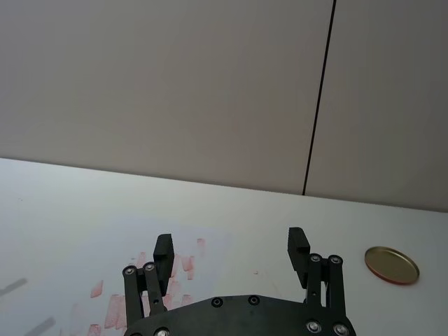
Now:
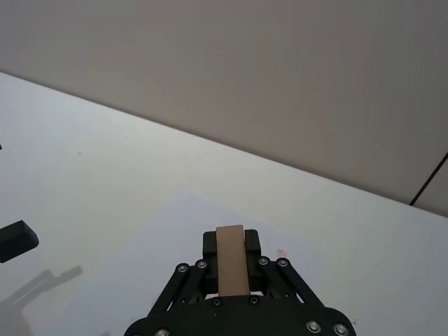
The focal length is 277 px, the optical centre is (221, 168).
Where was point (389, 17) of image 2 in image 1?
[242, 66]
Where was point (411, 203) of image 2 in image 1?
[303, 193]
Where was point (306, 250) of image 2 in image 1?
[221, 236]
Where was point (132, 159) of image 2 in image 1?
[73, 196]
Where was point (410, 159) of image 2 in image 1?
[288, 159]
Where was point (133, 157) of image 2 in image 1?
[74, 194]
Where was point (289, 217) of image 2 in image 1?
[208, 217]
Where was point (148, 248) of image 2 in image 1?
[89, 256]
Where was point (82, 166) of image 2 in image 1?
[27, 207]
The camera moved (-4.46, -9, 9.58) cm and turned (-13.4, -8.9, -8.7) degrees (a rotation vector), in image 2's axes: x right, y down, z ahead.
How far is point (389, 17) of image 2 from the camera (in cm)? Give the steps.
Match in image 1: (242, 66)
Lens distortion: small
Without the rotation = (242, 66) rotated by (13.4, 8.9, 8.7) degrees = (315, -12)
Disparity in x = 315 - 389 = -74 px
Pixels from centre = 315 - 221 = 94 px
Depth = (focal length × move right - pixels from centre × move ahead) / disparity = (277 × (-4.46) - 94 × 9.58) / (-74) = (-1235.42 - 900.52) / (-74) = -2135.94 / (-74) = 28.9 cm
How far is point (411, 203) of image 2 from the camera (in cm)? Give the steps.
Match in image 1: (303, 193)
Lens distortion: small
Without the rotation = (303, 193) rotated by (13.4, 8.9, 8.7) degrees = (353, 144)
Disparity in y = 144 - 203 = -59 px
Pixels from centre = 144 - 168 = -24 px
Depth = (focal length × move down - pixels from centre × move ahead) / disparity = (277 × (-9) - (-24) × 9.58) / (-59) = (-2493 - (-229.92)) / (-59) = -2263.08 / (-59) = 38.4 cm
